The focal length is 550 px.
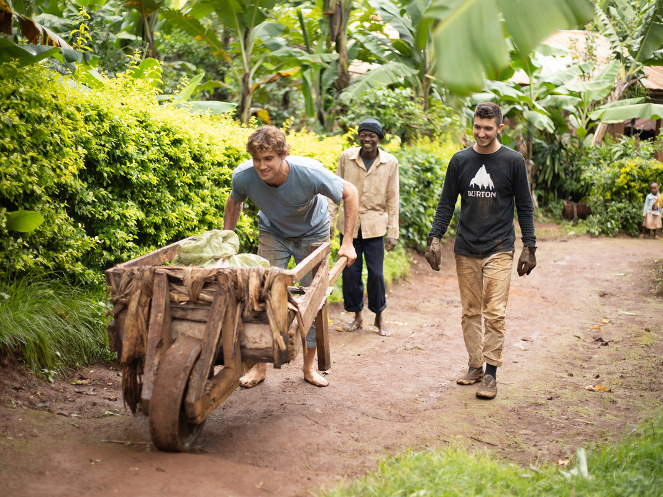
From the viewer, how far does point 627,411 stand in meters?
4.26

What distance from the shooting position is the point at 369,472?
293 cm

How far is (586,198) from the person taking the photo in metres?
17.4

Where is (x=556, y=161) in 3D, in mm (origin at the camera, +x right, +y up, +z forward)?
(7166, 2765, 17732)

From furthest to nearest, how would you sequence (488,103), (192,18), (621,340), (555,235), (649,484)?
(555,235) → (192,18) → (621,340) → (488,103) → (649,484)

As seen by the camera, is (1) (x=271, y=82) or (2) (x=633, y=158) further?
(2) (x=633, y=158)

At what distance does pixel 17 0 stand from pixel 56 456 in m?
5.98

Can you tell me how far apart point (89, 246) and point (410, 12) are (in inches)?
364

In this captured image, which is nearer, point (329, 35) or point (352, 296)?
point (352, 296)

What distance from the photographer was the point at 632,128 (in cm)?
1887

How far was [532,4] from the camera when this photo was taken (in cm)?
207

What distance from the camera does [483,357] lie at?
4.84m

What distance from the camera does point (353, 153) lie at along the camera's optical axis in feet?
21.7

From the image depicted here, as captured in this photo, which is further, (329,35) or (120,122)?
(329,35)

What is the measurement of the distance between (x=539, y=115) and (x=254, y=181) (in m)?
13.1

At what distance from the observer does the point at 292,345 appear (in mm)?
3040

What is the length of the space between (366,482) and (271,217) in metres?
2.37

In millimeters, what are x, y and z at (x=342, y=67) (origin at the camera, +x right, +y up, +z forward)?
(217, 3783, 11480)

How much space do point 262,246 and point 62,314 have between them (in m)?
1.69

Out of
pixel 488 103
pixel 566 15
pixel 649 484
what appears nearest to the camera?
pixel 566 15

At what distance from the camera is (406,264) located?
982cm

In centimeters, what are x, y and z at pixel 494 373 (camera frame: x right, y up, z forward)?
(137, -105, 466)

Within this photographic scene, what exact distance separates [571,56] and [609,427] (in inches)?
715
